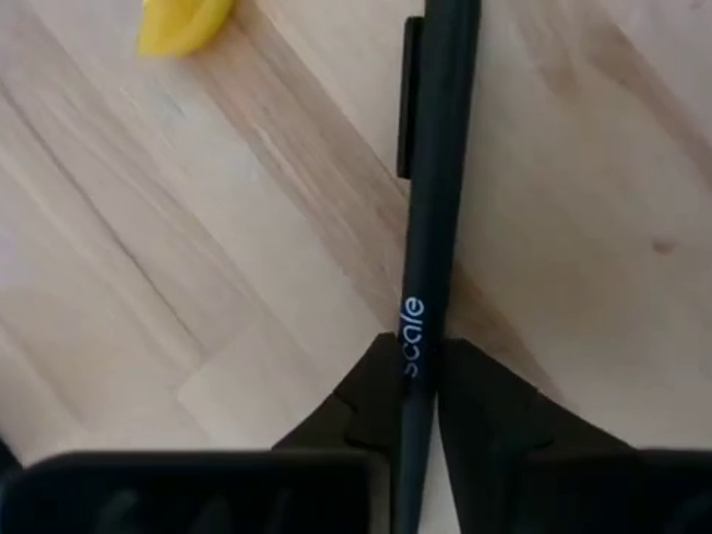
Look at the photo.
Question: Compute the depth of the black pen near (429, 208) in camera coordinates.
Answer: 6.2 cm

Question: Please tell me the depth of the surface at (119, 423) as seen from the camera.
Answer: 9.0 cm

Question: Is the separation between the surface at (66, 427) and the camera under 6.2 cm? (Y/N)
Answer: N

Question: distance from camera to the surface at (70, 212)?
Answer: 7.6 cm

Question: So how far away from us is the surface at (95, 294) in this picture?
Answer: 8.1 cm

Question: Along the viewing direction, how far away is the surface at (230, 405)?
Answer: 8.3 cm

Question: I want to know how far the surface at (117, 211) is from the camera.
Answer: 7.4 cm

